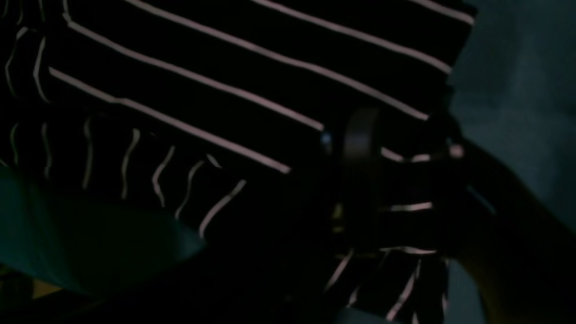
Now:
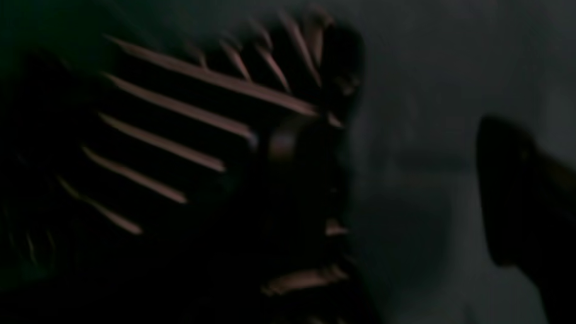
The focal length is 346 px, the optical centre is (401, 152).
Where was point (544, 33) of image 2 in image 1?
out of view
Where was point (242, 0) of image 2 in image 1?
out of view
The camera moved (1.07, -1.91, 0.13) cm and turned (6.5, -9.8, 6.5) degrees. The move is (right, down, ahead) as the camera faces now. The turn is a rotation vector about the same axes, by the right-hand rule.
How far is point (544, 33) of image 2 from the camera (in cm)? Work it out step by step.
In image 1: out of view, so can't triangulate
Depth ≈ 20.8 cm
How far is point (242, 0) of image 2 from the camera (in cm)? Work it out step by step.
In image 1: out of view, so can't triangulate
Depth ≈ 25.8 cm
